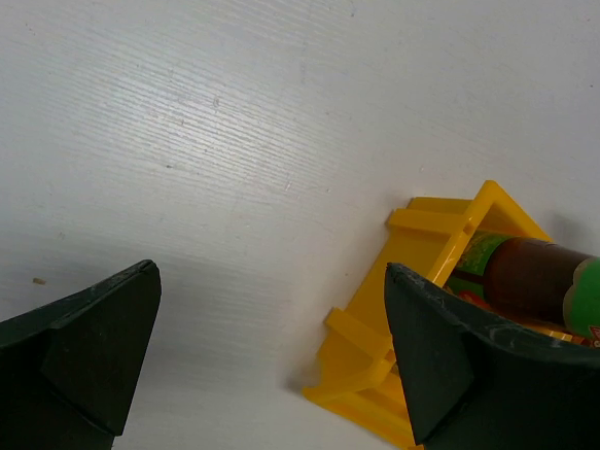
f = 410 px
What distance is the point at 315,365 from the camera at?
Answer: around 30.3 centimetres
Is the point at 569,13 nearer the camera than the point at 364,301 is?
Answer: nope
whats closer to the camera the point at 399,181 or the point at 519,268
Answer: the point at 519,268
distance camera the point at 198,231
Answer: around 26.2 centimetres
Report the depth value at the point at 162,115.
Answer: around 24.8 centimetres
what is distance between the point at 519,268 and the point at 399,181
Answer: around 11.5 centimetres
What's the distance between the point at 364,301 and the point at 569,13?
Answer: around 32.3 centimetres
